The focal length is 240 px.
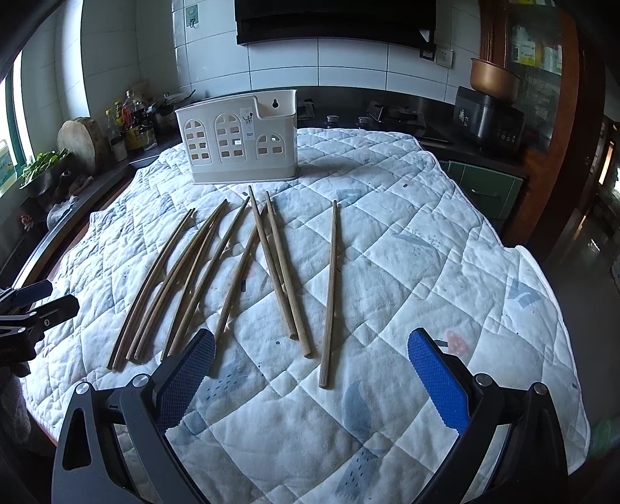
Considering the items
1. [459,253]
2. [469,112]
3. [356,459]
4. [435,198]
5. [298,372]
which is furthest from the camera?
[469,112]

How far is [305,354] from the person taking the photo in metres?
0.169

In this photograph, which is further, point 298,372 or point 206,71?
point 206,71

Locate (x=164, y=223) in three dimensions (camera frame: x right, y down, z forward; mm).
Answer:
(-211, -60, 300)

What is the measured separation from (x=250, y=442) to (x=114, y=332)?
177 mm

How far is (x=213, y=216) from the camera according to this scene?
29.1 cm

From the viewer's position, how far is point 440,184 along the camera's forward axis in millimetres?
362

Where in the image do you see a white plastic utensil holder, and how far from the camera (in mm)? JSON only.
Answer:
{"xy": [237, 142], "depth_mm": 322}

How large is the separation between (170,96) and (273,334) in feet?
3.915

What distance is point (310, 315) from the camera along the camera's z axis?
0.198 meters

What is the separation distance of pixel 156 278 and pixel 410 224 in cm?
31.3

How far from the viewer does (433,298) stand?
0.204m

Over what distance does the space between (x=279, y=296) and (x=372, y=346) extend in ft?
0.290

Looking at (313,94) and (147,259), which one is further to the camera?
(313,94)

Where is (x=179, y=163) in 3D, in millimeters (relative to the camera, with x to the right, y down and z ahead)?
(-317, -248, 487)

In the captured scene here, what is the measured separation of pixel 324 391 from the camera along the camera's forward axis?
0.152 m

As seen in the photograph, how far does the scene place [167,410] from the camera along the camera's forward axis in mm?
60

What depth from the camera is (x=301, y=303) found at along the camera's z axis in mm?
206
